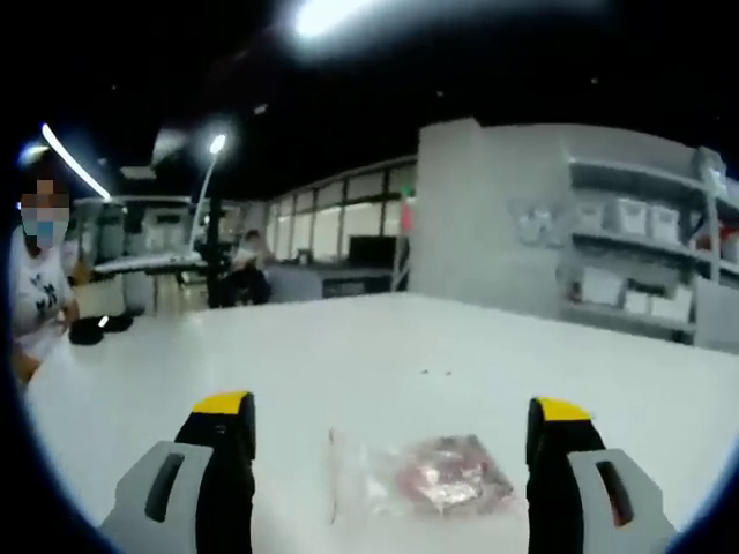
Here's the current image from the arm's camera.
Q: Tell me the distance between the camera and the spot at (x=500, y=181). Give it in centimetres. Roughly is fine. Spell it out.
A: two hundred ten centimetres
Q: Quick one: the spot at (x=377, y=224) or the spot at (x=392, y=304), which is farther out from the camera?
A: the spot at (x=377, y=224)
Q: Would you say the spot at (x=326, y=434) is behind the spot at (x=441, y=154), depth-wise, from the camera's view?
A: no
Q: How far away from the viewer does the spot at (x=487, y=223) sit, in centimetres? Roughly is fine. Spell it out.
A: two hundred twenty-one centimetres
Q: What's the range from the camera to the spot at (x=497, y=246), in centimetres? Roughly is fine. Spell it out.
A: two hundred sixteen centimetres
Q: Checking: how far is the spot at (x=392, y=304) from the spot at (x=500, y=181), in centimetres? Roughly is fine. Spell it out.
A: two hundred four centimetres
